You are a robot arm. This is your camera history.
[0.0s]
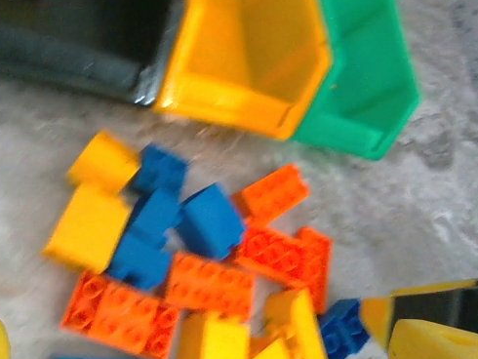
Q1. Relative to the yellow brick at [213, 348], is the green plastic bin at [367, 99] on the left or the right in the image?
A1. right

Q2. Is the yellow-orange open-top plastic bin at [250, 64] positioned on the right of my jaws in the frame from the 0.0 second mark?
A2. Yes.

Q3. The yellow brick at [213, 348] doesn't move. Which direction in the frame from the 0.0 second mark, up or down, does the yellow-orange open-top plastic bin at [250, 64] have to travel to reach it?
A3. down

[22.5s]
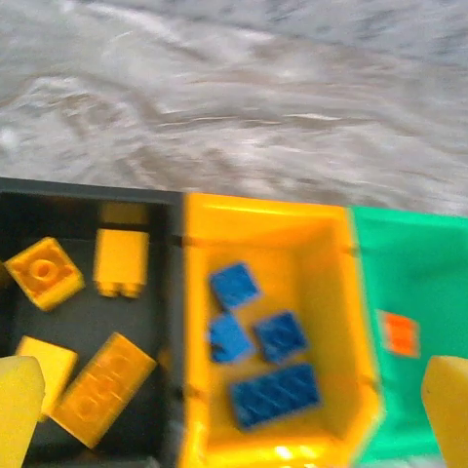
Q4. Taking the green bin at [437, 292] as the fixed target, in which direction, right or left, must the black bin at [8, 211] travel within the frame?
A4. right

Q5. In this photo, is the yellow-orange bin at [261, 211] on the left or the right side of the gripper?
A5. right

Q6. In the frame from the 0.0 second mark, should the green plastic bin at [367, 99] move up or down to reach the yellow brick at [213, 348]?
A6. down

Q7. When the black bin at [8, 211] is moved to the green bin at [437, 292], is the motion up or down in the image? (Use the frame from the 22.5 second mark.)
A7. down

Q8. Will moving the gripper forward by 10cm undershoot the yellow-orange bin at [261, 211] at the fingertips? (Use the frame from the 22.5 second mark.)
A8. Yes.

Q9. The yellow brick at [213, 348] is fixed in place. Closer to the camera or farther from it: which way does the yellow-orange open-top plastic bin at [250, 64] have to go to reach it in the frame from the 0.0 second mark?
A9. closer

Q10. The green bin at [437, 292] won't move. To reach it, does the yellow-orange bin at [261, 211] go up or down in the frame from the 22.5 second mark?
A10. down

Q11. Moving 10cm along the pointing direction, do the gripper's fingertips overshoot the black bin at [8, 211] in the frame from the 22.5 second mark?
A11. No.

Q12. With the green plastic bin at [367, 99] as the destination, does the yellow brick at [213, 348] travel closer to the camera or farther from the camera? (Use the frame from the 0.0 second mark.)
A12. farther

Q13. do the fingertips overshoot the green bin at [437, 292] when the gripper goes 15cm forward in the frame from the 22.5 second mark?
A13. No.

